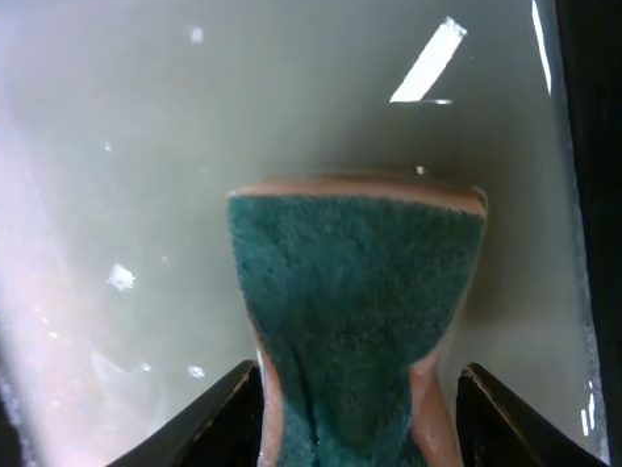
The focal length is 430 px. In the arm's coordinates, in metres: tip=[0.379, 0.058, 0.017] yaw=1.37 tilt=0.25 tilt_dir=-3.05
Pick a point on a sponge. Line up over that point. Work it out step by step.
Sponge: at (357, 245)
Where the gripper would land: (356, 385)
Offset right in the picture ≈ 0.000 m
Offset up in the picture ≈ 0.033 m
Picture right, in the arm's axes = (cos(yaw), sin(yaw)) = (cos(1.37), sin(1.37)) = (0.199, 0.980)
Picture up, in the arm's axes = (-sin(yaw), cos(yaw)) = (-0.980, 0.199)
Move = offset right * picture right + offset up * picture up = 0.000 * (0.199, 0.980) + 0.033 * (-0.980, 0.199) = (-0.032, 0.007) m
Target = tip + move = (0.379, 0.058) + (-0.032, 0.007) = (0.347, 0.065) m
Length of the move = sqrt((-0.032)^2 + 0.007^2) = 0.033 m
Lined up already (within 0.02 m)? 0.033 >= 0.02, so no
